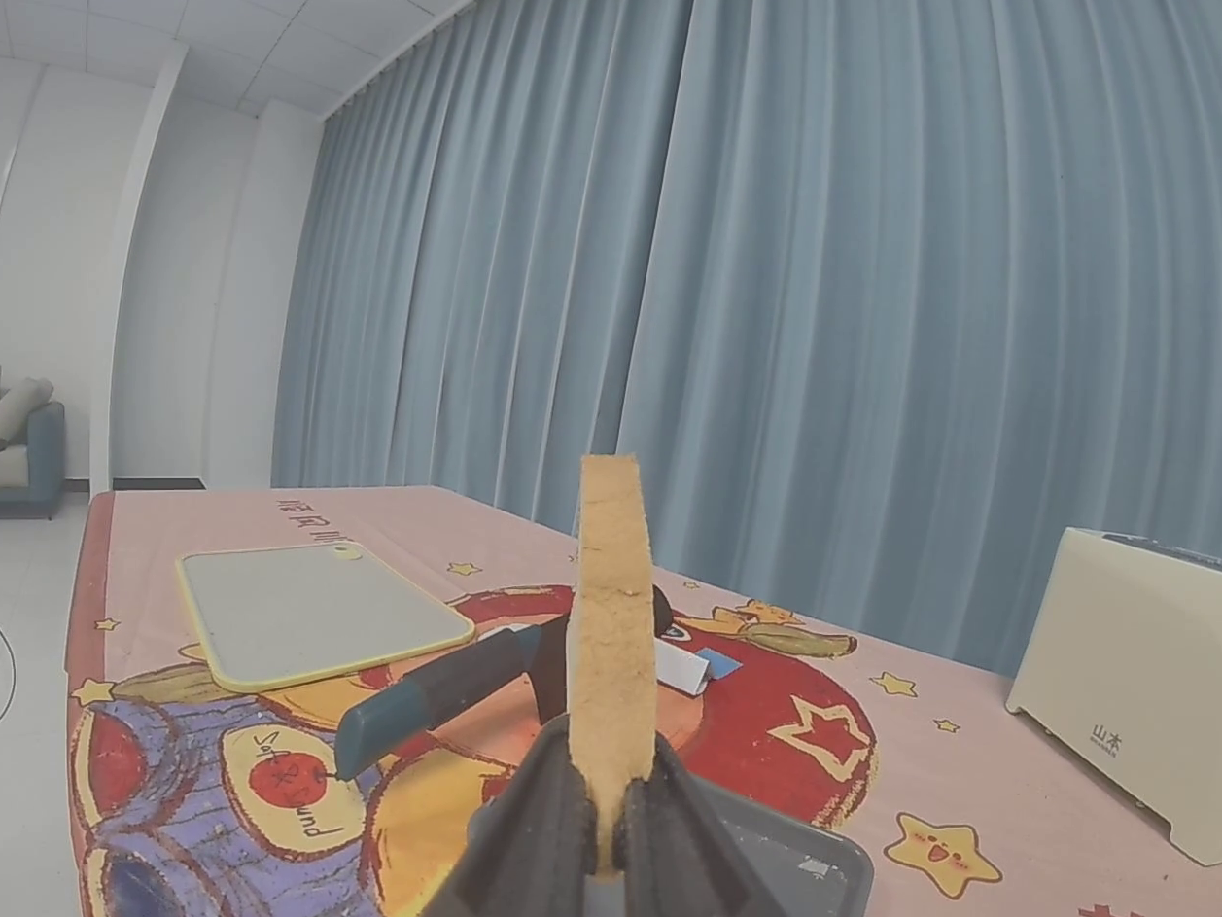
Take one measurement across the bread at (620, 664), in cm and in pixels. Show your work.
Real size ~ 1.4 cm
Edge pixels: (568, 664), (655, 664)
Size in the image = 655 - 568 = 87 px
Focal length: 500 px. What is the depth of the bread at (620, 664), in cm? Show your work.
Depth = focal length * real size / size in the image = 500 * 1.4 / 87 = 8.0 cm
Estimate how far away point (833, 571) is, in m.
0.94
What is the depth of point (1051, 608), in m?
0.31
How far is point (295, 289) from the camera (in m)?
3.00
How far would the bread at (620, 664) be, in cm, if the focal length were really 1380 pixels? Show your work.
Depth = focal length * real size / size in the image = 1380 * 1.4 / 87 = 22.2 cm
